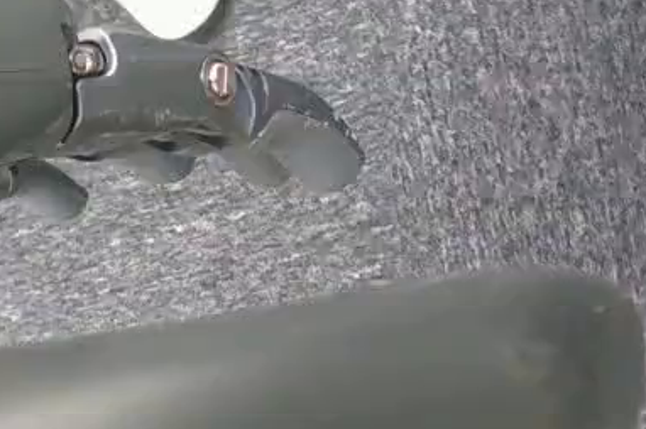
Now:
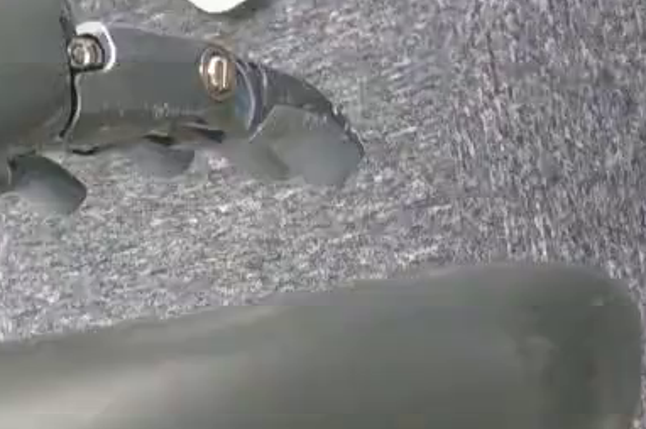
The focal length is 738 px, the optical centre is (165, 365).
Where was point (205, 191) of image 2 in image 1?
[161, 212]
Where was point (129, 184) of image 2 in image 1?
[88, 205]
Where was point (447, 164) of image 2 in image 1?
[388, 187]
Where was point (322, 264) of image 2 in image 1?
[272, 282]
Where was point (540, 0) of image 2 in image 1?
[472, 32]
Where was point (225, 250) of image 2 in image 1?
[181, 269]
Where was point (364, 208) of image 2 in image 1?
[312, 228]
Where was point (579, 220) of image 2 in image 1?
[510, 240]
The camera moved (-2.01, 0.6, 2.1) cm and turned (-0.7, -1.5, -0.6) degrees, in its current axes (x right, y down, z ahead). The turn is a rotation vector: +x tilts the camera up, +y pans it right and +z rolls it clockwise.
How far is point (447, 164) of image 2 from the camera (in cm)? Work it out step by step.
In image 1: (388, 187)
Lens distortion: small
Corrected for the turn = (388, 187) rotated by (0.7, 1.5, 0.6) degrees = (412, 178)
Disparity in x = 412 - 447 = -35 px
Pixels from centre = 412 - 165 = 247 px
Depth = (focal length · move right - pixels from centre · move ahead) / disparity = (738 · (-2.01) - 247 · 2.1) / (-35) = (-1483.38 - 518.7) / (-35) = -2002.08 / (-35) = 57.2 cm
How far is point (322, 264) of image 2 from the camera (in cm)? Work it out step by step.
In image 1: (272, 282)
Lens distortion: small
Corrected for the turn = (272, 282) rotated by (0.7, 1.5, 0.6) degrees = (293, 274)
Disparity in x = 293 - 322 = -29 px
Pixels from centre = 293 - 165 = 128 px
Depth = (focal length · move right - pixels from centre · move ahead) / disparity = (738 · (-2.01) - 128 · 2.1) / (-29) = (-1483.38 - 268.8) / (-29) = -1752.18 / (-29) = 60.4 cm
